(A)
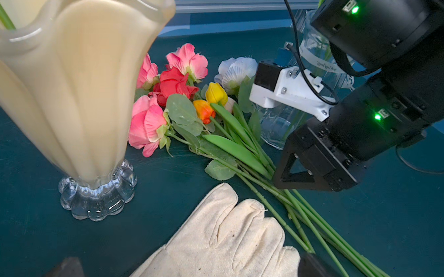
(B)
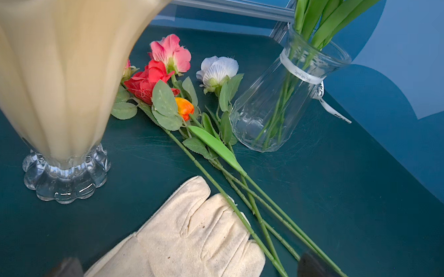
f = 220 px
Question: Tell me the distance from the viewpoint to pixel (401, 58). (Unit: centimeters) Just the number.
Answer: 61.7

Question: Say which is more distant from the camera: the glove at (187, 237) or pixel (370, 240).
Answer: pixel (370, 240)

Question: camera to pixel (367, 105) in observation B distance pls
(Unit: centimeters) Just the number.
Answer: 69.0

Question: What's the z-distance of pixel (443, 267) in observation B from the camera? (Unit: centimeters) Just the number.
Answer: 43.7

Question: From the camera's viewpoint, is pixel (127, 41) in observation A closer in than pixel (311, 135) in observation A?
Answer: yep

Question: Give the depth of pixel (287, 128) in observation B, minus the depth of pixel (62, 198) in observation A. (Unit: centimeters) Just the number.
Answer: 14.6

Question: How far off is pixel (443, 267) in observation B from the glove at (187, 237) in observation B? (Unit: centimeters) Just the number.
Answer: 45.5

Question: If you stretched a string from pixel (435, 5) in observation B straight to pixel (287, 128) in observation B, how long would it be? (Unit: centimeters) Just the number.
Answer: 48.3

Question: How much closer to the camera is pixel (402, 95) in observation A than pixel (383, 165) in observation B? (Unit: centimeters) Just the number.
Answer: 37.8

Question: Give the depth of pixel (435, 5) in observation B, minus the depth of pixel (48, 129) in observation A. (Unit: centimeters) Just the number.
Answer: 42.4

